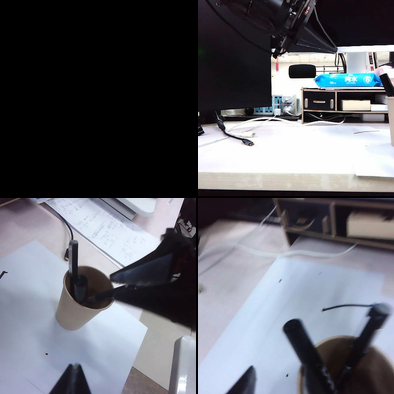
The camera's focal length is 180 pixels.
I'd like the distance from the camera to the paper cup located at 78,314.
Answer:
24.8 centimetres
